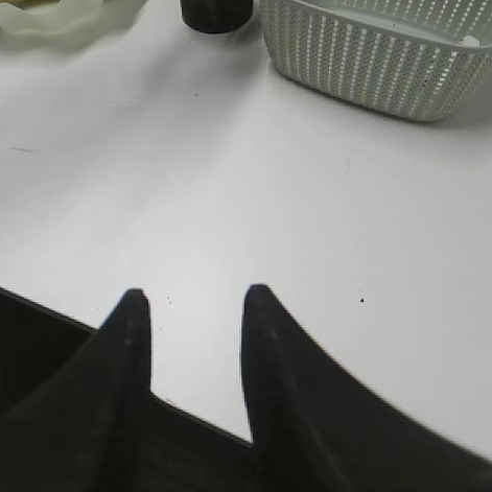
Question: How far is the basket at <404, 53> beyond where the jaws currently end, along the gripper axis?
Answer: Approximately 29 cm.

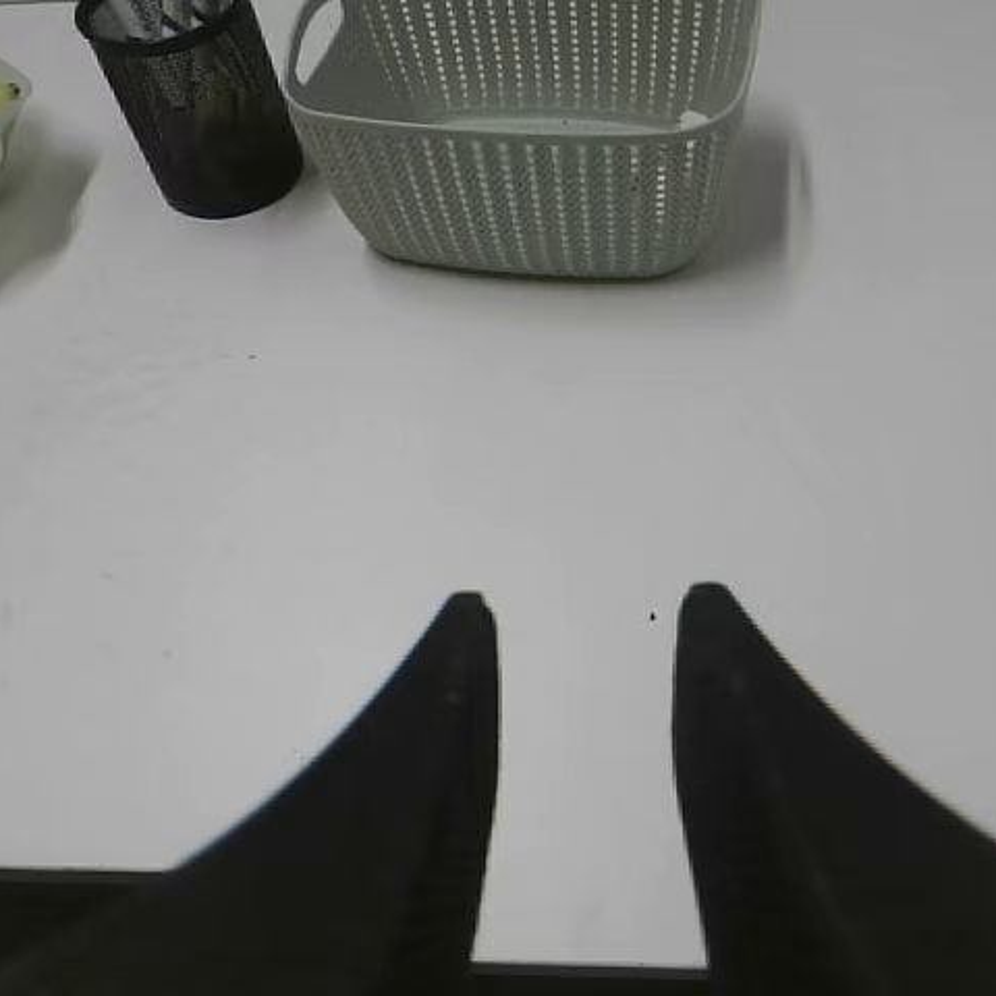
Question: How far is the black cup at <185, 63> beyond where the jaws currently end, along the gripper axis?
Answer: Approximately 40 cm.

